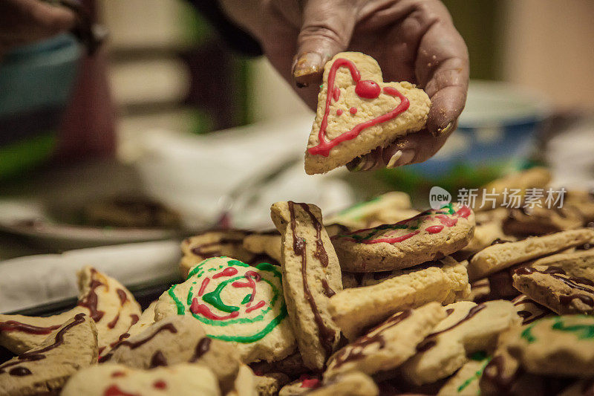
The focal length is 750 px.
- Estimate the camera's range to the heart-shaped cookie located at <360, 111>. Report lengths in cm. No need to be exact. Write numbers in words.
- Thirty-five centimetres
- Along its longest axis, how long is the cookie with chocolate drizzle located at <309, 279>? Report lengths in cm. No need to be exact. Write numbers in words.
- Eight centimetres
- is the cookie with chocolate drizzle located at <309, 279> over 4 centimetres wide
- No
